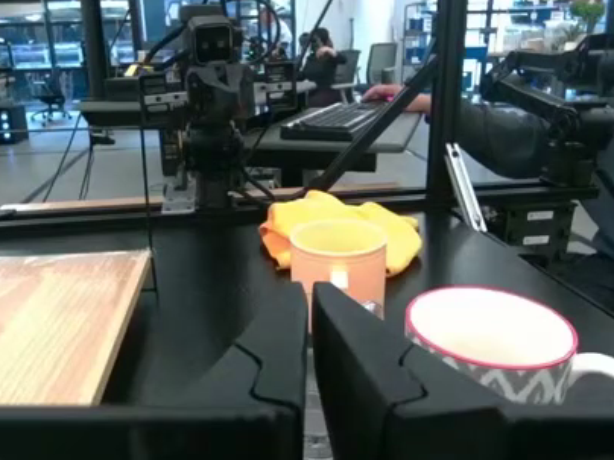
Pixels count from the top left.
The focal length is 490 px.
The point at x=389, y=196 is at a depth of 844 millimeters.
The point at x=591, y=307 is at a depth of 505 millimeters.
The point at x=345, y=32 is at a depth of 4683 millimeters.
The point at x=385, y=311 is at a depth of 499 millimeters.
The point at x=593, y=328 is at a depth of 470 millimeters.
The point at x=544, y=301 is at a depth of 521 millimeters.
